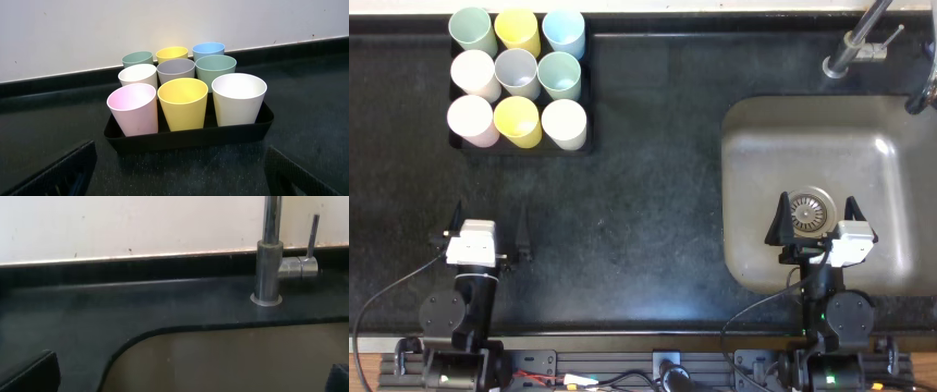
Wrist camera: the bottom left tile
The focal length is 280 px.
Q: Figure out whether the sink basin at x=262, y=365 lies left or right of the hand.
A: Right, as far as I can tell.
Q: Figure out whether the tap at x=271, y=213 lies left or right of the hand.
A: Right, as far as I can tell.
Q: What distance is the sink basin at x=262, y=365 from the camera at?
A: Its depth is about 40.7 cm.
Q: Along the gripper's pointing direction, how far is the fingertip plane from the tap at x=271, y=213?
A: 30.0 cm along the approach axis.
